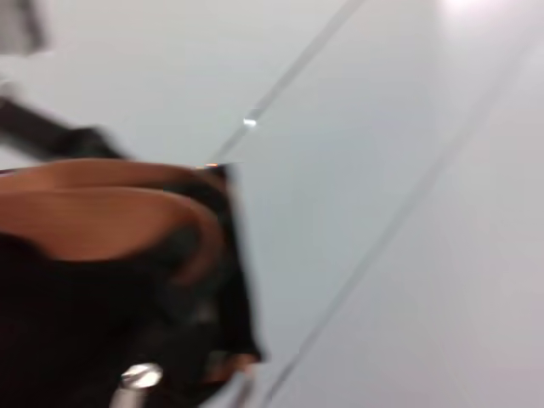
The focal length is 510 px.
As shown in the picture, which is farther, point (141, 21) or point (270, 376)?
point (141, 21)

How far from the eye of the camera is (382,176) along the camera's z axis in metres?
0.708

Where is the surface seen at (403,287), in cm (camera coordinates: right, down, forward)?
(14.7, 9.7, 60.4)

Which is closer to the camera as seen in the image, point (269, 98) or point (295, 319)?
point (295, 319)

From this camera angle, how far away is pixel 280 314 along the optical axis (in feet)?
2.153

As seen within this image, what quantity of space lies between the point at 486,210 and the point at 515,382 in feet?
0.653

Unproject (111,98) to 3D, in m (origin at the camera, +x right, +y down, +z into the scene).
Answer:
(-0.248, -0.160, 0.775)

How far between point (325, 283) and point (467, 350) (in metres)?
0.186

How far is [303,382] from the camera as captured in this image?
0.594 metres

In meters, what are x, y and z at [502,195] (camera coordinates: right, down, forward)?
(0.266, -0.012, 0.613)

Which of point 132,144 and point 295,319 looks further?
point 132,144

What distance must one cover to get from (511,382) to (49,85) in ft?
2.216

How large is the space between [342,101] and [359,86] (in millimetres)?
38

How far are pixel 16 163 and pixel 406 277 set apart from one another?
0.539m

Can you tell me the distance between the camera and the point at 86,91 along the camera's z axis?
752mm

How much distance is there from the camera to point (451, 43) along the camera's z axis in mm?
797

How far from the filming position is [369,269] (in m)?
0.637

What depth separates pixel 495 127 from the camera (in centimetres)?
67.2

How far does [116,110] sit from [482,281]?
56.4cm

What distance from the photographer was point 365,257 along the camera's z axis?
649 mm

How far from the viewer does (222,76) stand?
2.829ft
